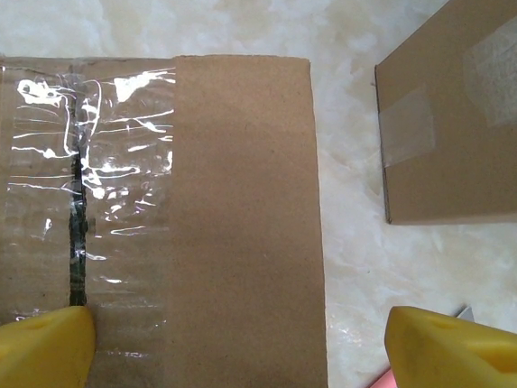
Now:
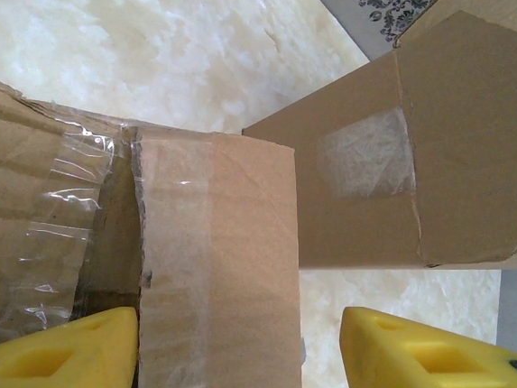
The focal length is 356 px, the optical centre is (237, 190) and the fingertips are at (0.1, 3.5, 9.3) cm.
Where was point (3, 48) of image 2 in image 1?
[134, 33]
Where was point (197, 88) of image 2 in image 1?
[317, 30]
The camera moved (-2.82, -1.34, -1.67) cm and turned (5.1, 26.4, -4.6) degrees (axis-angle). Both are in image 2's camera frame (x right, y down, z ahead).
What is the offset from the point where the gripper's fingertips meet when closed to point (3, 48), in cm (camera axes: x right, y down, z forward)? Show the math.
In image 1: (134, 33)
Lens distortion: small
Corrected for the turn = (134, 33) rotated by (-5.1, -26.4, 4.6) degrees = (-62, 15)
Shift in x = -62 - 3 = -65 px
Pixels from centre = -62 - 237 = -299 px
Depth = (focal length × move right - pixels from centre × move ahead) / shift = (356 × (-2.82) - (-299) × (-1.67)) / (-65) = (-1003.92 - 499.33) / (-65) = -1503.25 / (-65) = 23.1 cm
Right of the camera ≈ -15.4 cm
Down from the camera ≈ -9.4 cm
From the fingertips = (right, down, depth) - fingertips = (-15.4, -9.4, 23.1) - (0.1, 3.5, 9.3) = (-15.5, -12.9, 13.8) cm
Between the fingers? no
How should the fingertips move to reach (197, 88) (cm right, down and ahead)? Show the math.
In image 1: (317, 30)
Lens distortion: small
Corrected for the turn = (317, 30) rotated by (-5.1, -26.4, 4.6) degrees = (161, 68)
Shift in x = 161 - 197 = -36 px
Pixels from centre = 161 - 237 = -76 px
Depth = (focal length × move right - pixels from centre × move ahead) / shift = (356 × (-2.82) - (-76) × (-1.67)) / (-36) = (-1003.92 - 126.92) / (-36) = -1130.84 / (-36) = 31.4 cm
Right of the camera = (x - centre x) × depth / focal length = (197 - 237) × 31.4 / 356 = -3.5 cm
Down from the camera = (y - centre y) × depth / focal length = (88 - 190) × 31.4 / 356 = -9.0 cm
From the fingertips = (right, down, depth) - fingertips = (-3.5, -9.0, 31.4) - (0.1, 3.5, 9.3) = (-3.6, -12.5, 22.1) cm
Between the fingers? no
